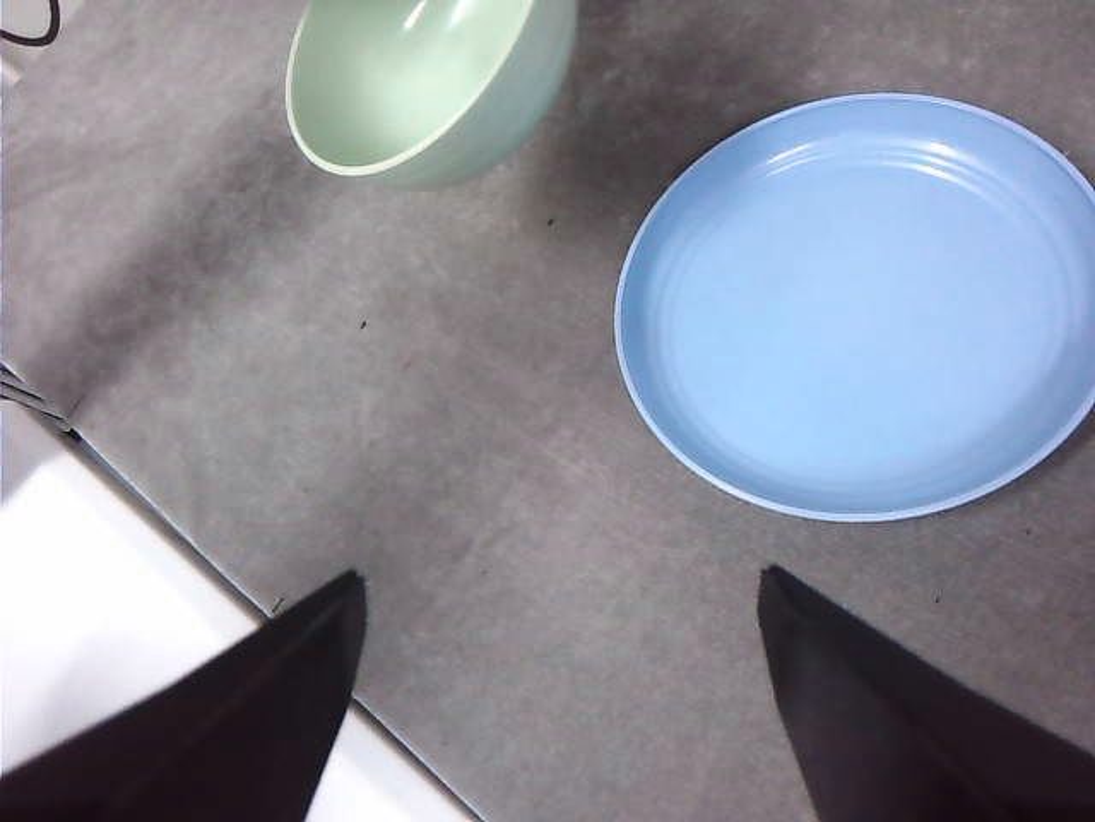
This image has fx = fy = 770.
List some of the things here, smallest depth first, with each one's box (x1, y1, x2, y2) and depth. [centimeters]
1. blue plate: [616, 94, 1095, 521], 34.7 cm
2. light green bowl: [286, 0, 577, 188], 37.7 cm

